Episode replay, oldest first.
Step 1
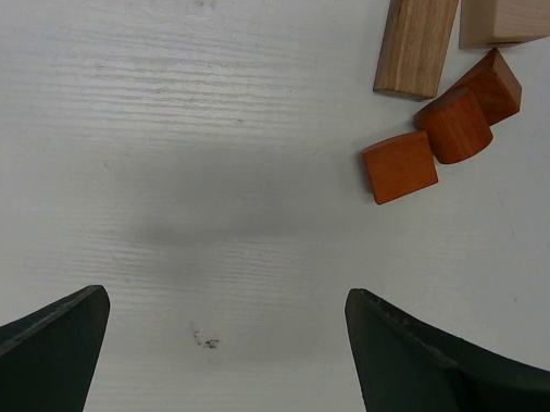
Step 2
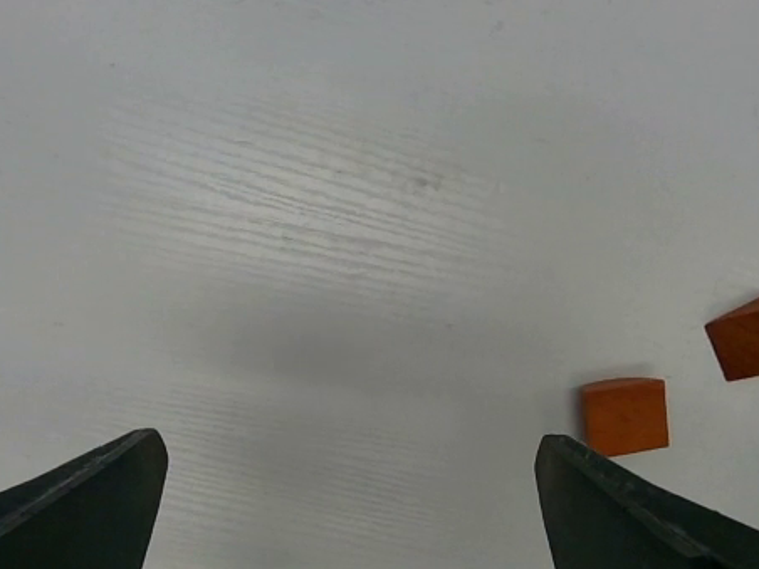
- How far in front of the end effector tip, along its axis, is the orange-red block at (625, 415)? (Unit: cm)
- 7.8cm
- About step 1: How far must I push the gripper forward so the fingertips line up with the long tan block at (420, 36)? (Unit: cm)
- 13.5cm
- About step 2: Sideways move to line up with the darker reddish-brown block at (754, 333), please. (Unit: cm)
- right by 16.8cm
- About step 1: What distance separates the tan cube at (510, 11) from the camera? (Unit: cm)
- 19.8cm
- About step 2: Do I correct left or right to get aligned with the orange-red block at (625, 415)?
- right
